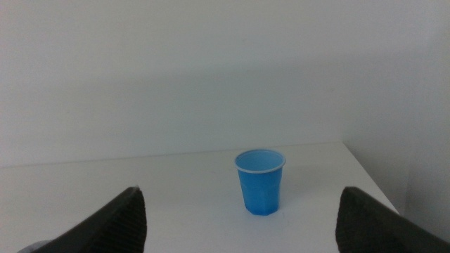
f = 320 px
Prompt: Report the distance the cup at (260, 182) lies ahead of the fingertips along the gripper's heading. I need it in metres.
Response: 0.261

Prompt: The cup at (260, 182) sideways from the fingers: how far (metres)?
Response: right by 0.040

